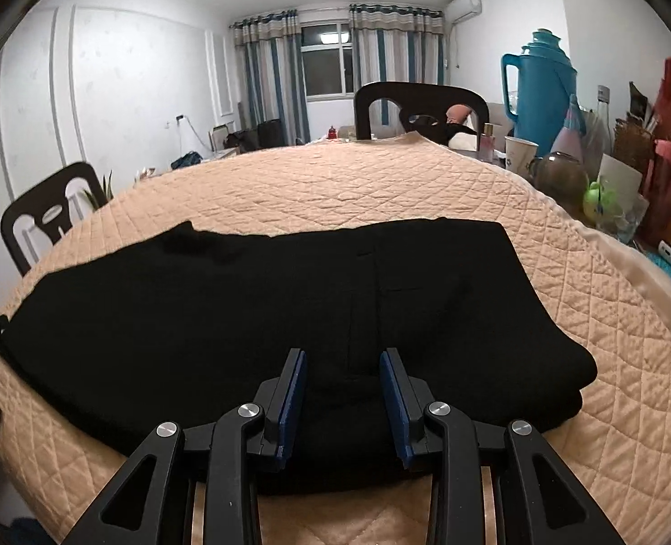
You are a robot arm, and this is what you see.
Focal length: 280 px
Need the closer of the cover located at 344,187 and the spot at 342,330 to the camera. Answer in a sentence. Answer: The spot at 342,330 is closer.
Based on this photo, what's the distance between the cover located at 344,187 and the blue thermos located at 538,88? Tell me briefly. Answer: Just about 0.504 metres.
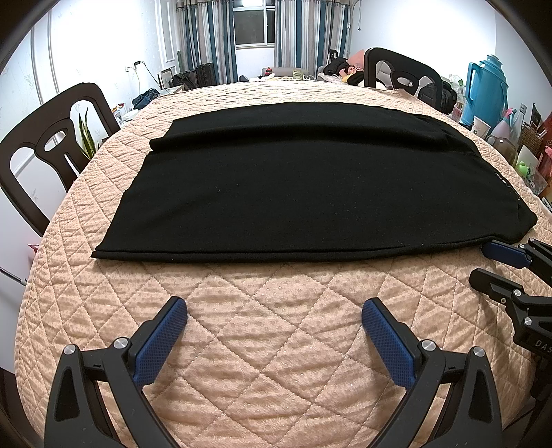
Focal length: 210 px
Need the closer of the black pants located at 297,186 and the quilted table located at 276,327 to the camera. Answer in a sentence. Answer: The quilted table is closer.
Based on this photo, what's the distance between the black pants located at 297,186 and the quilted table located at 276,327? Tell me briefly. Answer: Just about 0.114 metres.
